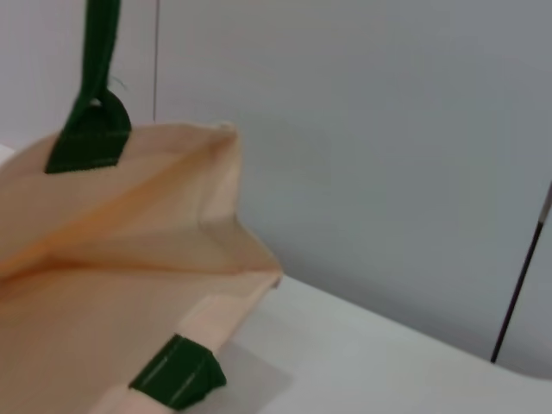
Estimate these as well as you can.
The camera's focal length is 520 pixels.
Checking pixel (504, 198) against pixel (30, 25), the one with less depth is pixel (504, 198).
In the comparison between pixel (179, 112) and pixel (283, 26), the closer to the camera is pixel (283, 26).
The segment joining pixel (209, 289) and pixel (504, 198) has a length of 23 centimeters.
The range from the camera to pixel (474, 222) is 41 centimeters.
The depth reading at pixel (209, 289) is 35 centimeters.
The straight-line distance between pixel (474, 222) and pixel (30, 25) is 57 centimeters.
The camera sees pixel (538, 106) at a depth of 37 centimeters.
